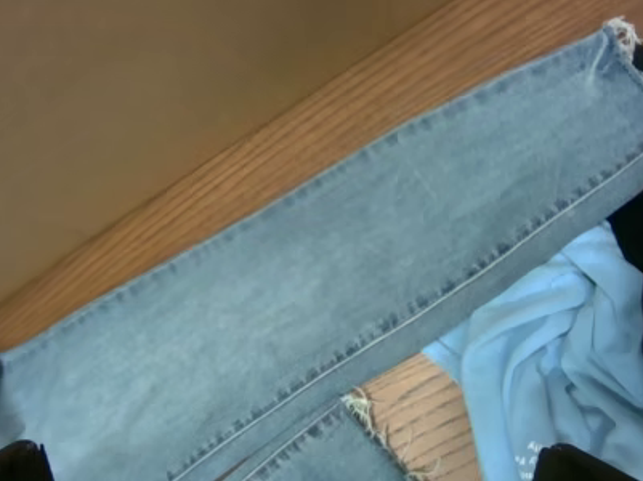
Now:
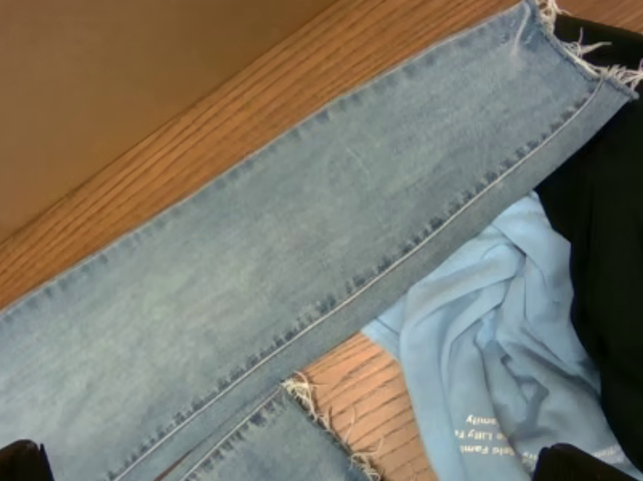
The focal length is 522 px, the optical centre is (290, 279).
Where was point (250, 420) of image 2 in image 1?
[308, 432]
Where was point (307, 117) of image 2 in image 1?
[376, 139]
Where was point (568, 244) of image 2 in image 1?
[642, 275]
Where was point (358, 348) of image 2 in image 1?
[418, 368]
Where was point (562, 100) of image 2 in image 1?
[639, 130]
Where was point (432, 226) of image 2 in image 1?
[498, 251]
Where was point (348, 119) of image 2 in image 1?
[417, 143]
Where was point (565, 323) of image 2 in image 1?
[635, 355]
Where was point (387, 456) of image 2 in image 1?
[443, 477]
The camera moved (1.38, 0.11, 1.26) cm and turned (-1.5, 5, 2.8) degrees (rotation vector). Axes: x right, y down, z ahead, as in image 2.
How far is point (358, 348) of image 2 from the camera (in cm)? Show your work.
Match in image 1: (418, 368)
Lens distortion: small
With the camera's turn undone = (418, 368) rotated by (1.5, -5, -2.8) degrees = (374, 347)
Shift in x = 374 - 358 = 16 px
Pixels from centre = 374 - 290 = 84 px
Depth = (focal length * move right - pixels from centre * move ahead) / shift = (522 * 1.38 - 84 * 1.26) / 16 = (720.36 - 105.84) / 16 = 614.52 / 16 = 38.4 cm
